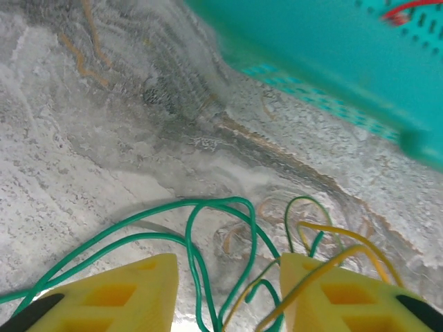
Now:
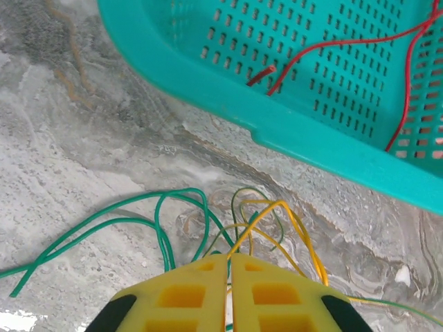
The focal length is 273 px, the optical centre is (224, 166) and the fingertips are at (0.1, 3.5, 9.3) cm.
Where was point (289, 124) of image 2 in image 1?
out of view
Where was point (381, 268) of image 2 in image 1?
out of view
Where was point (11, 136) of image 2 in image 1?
[3, 123]
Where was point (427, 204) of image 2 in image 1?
out of view
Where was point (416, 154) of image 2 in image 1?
out of view
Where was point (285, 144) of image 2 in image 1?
out of view
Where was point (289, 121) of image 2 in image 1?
out of view
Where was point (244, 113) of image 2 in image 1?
[408, 97]
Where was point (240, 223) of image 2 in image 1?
[295, 240]
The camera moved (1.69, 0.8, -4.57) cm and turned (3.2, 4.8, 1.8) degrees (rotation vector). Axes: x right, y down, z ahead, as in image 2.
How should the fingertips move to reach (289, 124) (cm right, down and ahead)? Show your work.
Same point in image 1: out of view, so can't triangulate
Depth ≈ 9.3 cm
Right of the camera = (x − centre x) × depth / focal length = (289 − 224) × 9.3 / 273 = 2.2 cm
Down from the camera = (y − centre y) × depth / focal length = (124 − 166) × 9.3 / 273 = -1.4 cm
From the fingertips = (right, down, depth) − fingertips = (2.2, -1.4, 9.3) − (0.1, 3.5, 9.3) = (2.1, -4.9, 0.0) cm
Is that point where the fingertips would close? no
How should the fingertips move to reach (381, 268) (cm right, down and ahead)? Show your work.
Same point in image 1: out of view, so can't triangulate
Depth ≈ 24.8 cm
Right of the camera ≈ 14.5 cm
Down from the camera ≈ 9.4 cm
From the fingertips = (right, down, depth) − fingertips = (14.5, 9.4, 24.8) − (0.1, 3.5, 9.3) = (14.4, 5.9, 15.5) cm
Is that point where the fingertips would close? no
